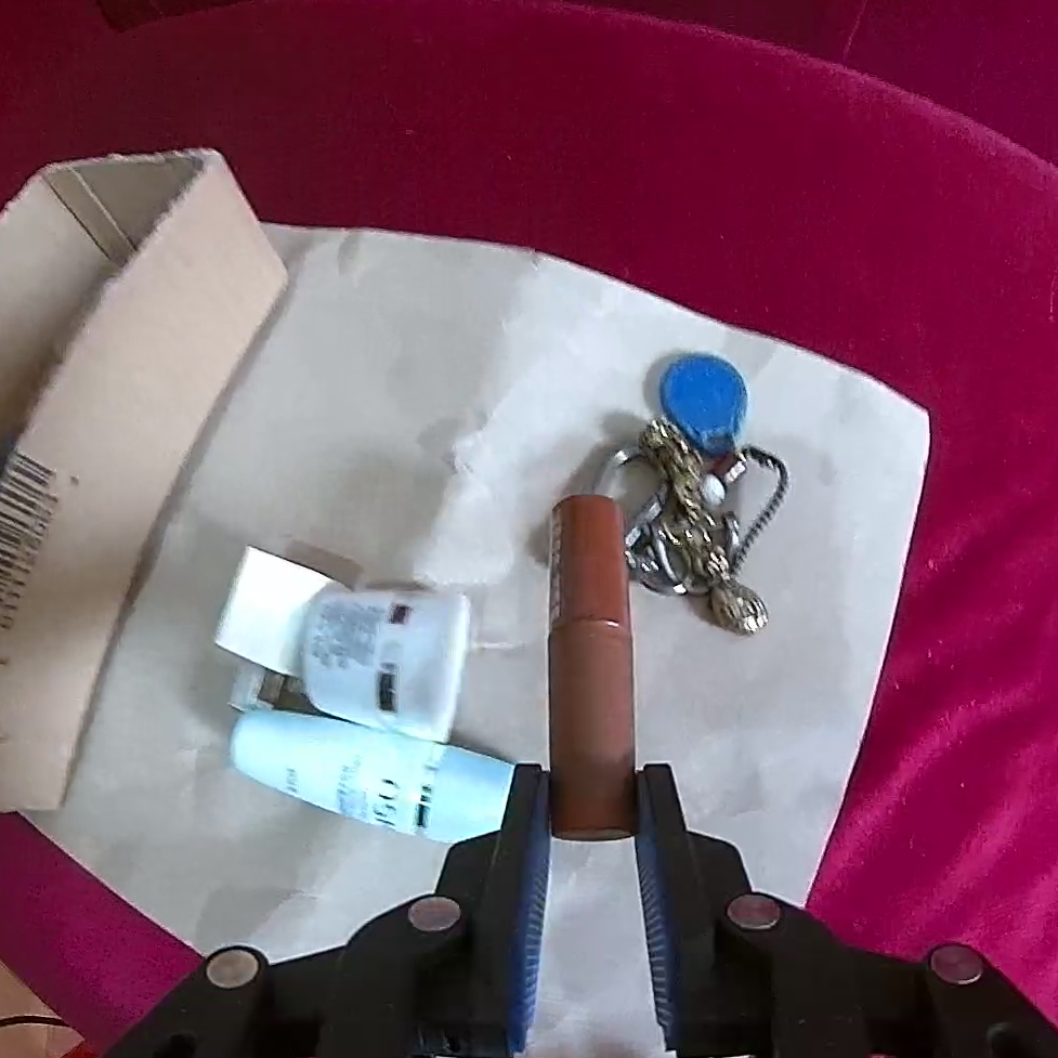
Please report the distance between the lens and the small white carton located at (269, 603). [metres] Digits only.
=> 0.167
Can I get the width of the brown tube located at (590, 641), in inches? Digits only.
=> 0.6
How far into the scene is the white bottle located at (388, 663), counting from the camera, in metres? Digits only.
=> 0.155
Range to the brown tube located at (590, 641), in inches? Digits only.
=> 4.9
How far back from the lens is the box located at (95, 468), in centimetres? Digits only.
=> 14.8
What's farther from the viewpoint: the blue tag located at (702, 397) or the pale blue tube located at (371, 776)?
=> blue tag
